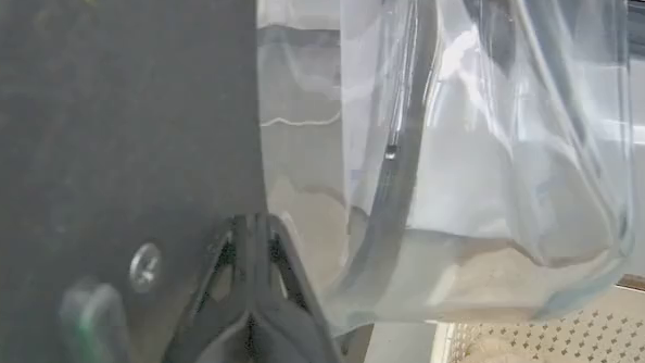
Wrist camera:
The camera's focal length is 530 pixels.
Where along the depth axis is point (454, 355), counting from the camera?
0.507 metres
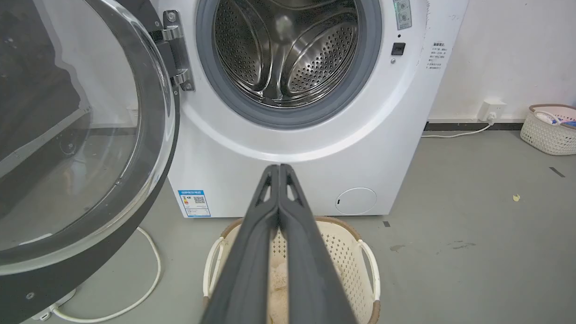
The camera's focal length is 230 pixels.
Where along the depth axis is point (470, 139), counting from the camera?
1.057 metres
